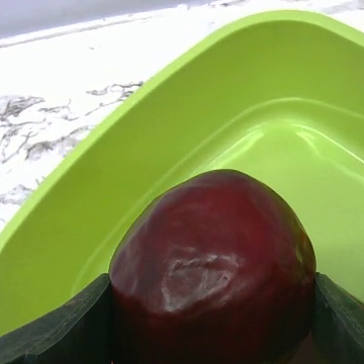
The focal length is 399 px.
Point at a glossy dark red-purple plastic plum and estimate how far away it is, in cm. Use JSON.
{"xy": [212, 292], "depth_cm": 10.6}
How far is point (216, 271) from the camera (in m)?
0.108
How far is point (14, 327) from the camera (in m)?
0.223
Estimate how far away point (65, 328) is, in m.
0.094
